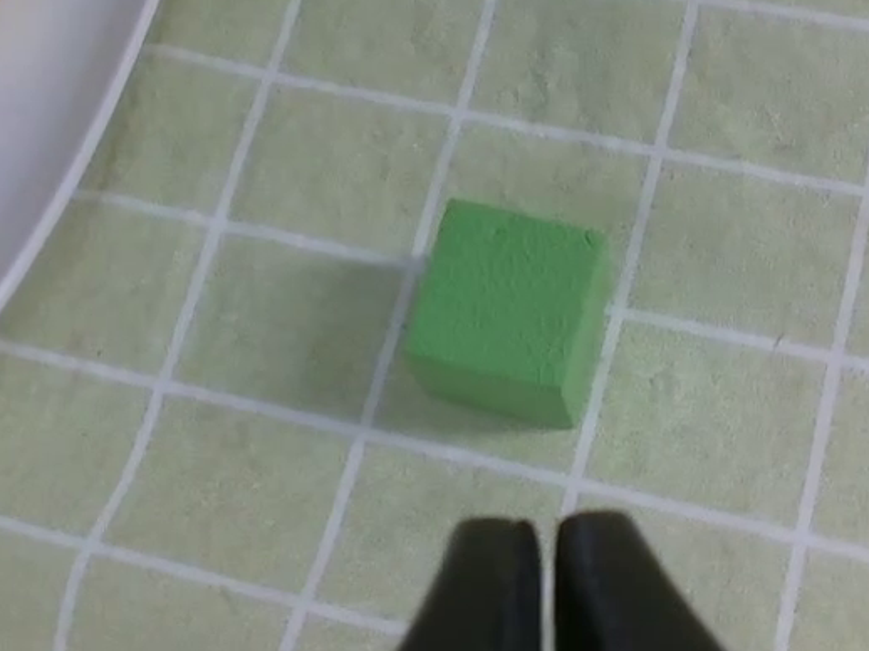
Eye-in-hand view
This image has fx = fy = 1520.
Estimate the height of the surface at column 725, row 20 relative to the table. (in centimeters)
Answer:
0.0 cm
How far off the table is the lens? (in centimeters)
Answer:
32.4 cm
